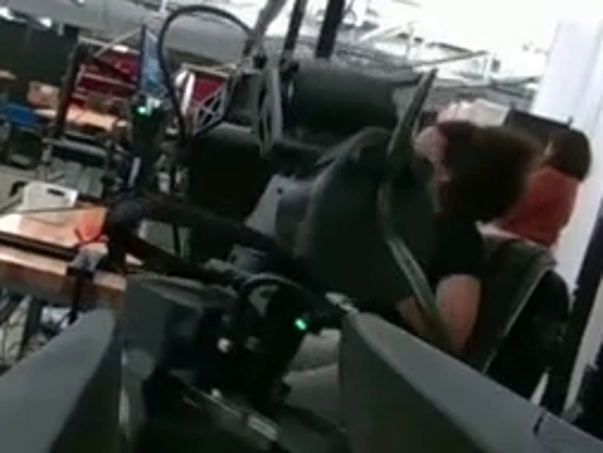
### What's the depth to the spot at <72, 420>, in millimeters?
Estimated at 71 millimeters.

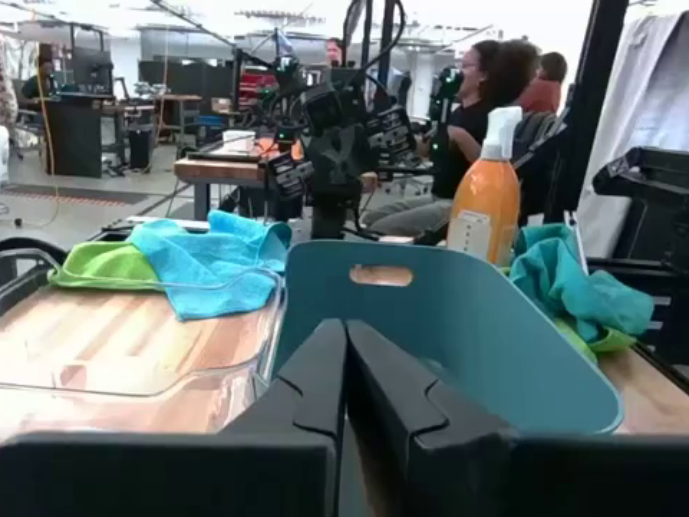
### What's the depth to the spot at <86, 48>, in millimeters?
Estimated at 4943 millimeters.

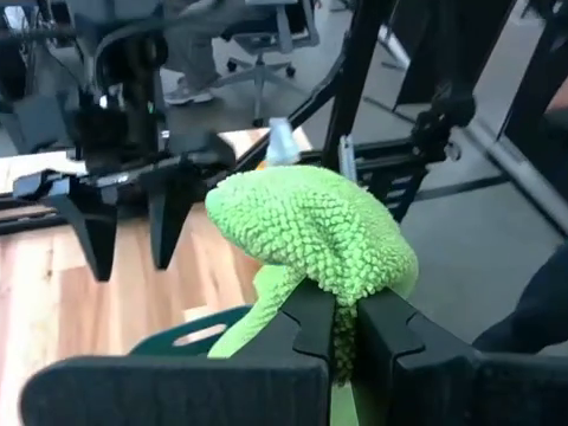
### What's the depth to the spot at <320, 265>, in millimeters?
Estimated at 87 millimeters.

